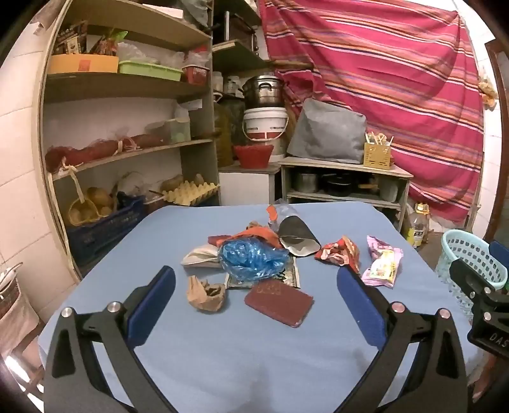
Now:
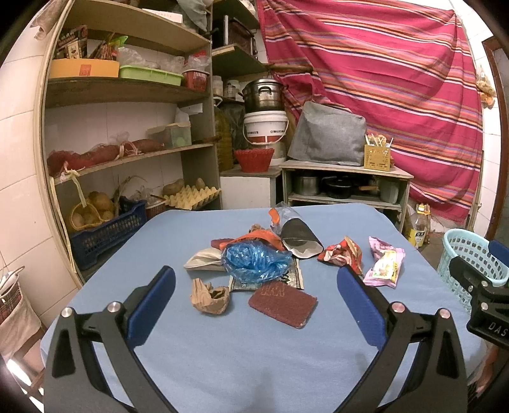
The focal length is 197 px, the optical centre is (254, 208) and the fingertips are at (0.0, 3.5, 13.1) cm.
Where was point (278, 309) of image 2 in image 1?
[274, 307]
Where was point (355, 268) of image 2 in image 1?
[353, 267]
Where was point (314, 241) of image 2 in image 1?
[312, 239]
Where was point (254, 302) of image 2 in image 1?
[249, 300]
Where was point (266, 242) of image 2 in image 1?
[263, 239]
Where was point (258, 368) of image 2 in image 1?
[255, 367]
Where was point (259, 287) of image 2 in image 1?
[255, 285]
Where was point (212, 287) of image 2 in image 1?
[208, 284]
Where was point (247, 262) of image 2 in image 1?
[243, 259]
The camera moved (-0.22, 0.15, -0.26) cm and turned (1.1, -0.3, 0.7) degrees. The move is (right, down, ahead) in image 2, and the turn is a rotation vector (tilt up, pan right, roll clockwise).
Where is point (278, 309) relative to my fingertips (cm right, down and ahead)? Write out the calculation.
In image 1: (274, 307)
Lens distortion: too large to triangulate
Estimated depth ~ 23.6 cm
Right of the camera ~ 3.2 cm
Down from the camera ~ 13.4 cm
Offset = (right, down, depth) - fingertips = (3.2, 13.4, 23.6) - (0.0, 3.5, 13.1) = (3.2, 9.9, 10.5) cm
Between the fingers? no
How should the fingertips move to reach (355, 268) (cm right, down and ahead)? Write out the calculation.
In image 1: (353, 267)
Lens distortion: too large to triangulate
Estimated depth ~ 29.0 cm
Right of the camera ~ 17.0 cm
Down from the camera ~ 10.1 cm
Offset = (right, down, depth) - fingertips = (17.0, 10.1, 29.0) - (0.0, 3.5, 13.1) = (17.0, 6.6, 15.9) cm
Between the fingers? no
